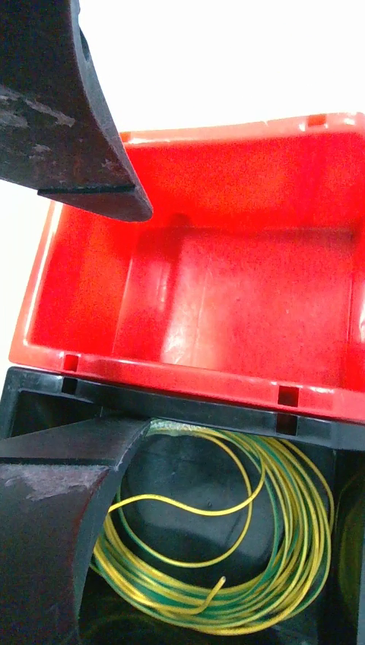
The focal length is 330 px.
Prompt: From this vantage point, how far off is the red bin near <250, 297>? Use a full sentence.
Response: The photo places the red bin near <250, 297> at a depth of 194 mm.

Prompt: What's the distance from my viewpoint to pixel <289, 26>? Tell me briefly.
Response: The depth of pixel <289, 26> is 236 mm.

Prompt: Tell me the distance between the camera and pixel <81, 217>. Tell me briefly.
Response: Pixel <81, 217> has a depth from the camera of 175 mm.

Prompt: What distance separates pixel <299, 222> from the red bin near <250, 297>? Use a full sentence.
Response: Measured in 3D, the distance from pixel <299, 222> to the red bin near <250, 297> is 53 mm.

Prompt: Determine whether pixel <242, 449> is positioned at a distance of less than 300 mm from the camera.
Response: yes

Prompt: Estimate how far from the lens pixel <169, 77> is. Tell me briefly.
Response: The depth of pixel <169, 77> is 257 mm.

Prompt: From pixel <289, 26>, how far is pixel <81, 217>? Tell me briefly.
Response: The distance separating pixel <289, 26> and pixel <81, 217> is roughly 215 mm.

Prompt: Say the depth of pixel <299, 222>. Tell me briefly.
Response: From the lens, pixel <299, 222> is about 193 mm away.

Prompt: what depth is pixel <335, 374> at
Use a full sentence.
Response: From the viewpoint of this photo, pixel <335, 374> is 174 mm away.

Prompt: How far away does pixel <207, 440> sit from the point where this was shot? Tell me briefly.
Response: Measured from the camera, pixel <207, 440> is 196 mm away.

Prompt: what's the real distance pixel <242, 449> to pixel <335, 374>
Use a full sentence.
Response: A string stretched from pixel <242, 449> to pixel <335, 374> would measure 65 mm.

